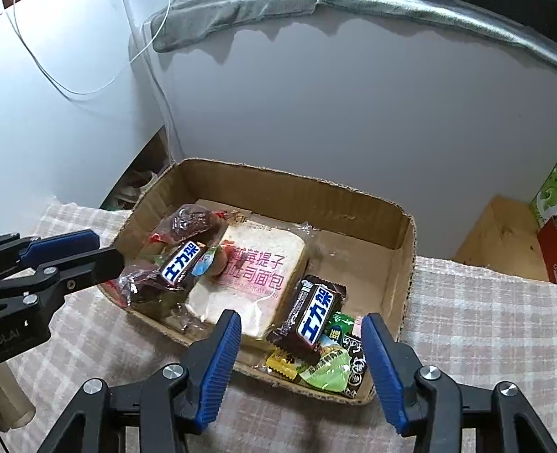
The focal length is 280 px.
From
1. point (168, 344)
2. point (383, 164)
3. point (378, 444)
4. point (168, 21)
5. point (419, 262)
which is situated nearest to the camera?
point (378, 444)

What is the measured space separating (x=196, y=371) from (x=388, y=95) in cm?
61.4

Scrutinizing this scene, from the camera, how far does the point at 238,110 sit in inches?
26.12

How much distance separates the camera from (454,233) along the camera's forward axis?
0.78m

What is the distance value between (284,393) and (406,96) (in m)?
0.59

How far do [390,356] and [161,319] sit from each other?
22.7 centimetres

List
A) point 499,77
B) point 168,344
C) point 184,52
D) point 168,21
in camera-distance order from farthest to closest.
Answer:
point 184,52 → point 168,21 → point 499,77 → point 168,344

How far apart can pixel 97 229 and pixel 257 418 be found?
32.1 cm

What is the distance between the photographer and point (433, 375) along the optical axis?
6.6 cm

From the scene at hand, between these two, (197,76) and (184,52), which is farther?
(197,76)

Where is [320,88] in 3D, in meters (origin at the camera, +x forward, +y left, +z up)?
(0.564, -0.087, 0.305)

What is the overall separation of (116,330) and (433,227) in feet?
2.82

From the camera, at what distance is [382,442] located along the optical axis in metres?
0.17

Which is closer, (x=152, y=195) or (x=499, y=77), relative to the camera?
(x=152, y=195)

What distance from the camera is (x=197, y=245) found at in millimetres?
269

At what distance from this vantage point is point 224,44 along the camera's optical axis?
20.75 inches

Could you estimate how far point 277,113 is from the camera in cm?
64.3

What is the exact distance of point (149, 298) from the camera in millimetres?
232

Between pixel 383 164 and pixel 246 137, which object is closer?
pixel 383 164

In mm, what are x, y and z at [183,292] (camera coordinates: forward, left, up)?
(232, 83, -56)

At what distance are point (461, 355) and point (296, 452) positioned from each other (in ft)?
0.56

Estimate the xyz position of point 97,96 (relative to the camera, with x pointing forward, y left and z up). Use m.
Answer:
(0.484, 0.408, 0.295)

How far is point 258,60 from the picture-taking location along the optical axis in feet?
1.79
